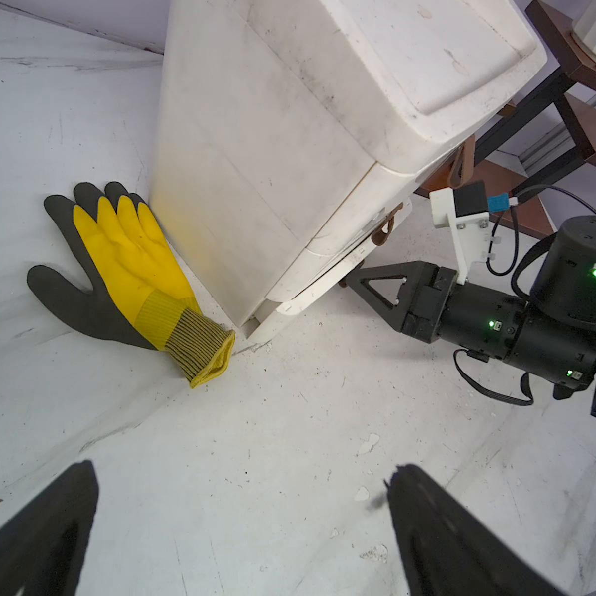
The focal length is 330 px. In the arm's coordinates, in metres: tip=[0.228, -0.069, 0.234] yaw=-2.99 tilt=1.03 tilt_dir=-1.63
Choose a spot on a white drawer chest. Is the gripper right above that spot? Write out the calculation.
White drawer chest: at (295, 129)
Going straight down, the gripper lands at: (161, 493)
Offset right in the image ≈ 0.033 m
Offset up in the image ≈ 0.173 m
Image right, in the arm's axes = (cos(yaw), sin(yaw)) = (cos(-2.99), sin(-2.99)) = (-0.989, -0.151)
Image up, in the arm's axes = (-sin(yaw), cos(yaw)) = (0.151, -0.989)
Move = offset right × image right + offset up × image up = 0.033 × (-0.989, -0.151) + 0.173 × (0.151, -0.989) = (-0.007, -0.176) m
New position = tip + move = (0.228, -0.069) + (-0.007, -0.176) = (0.221, -0.245) m
Length of the move = √((-0.007)² + (-0.176)²) = 0.176 m
Lined up (within 0.02 m)? 0.176 ≥ 0.02, so no
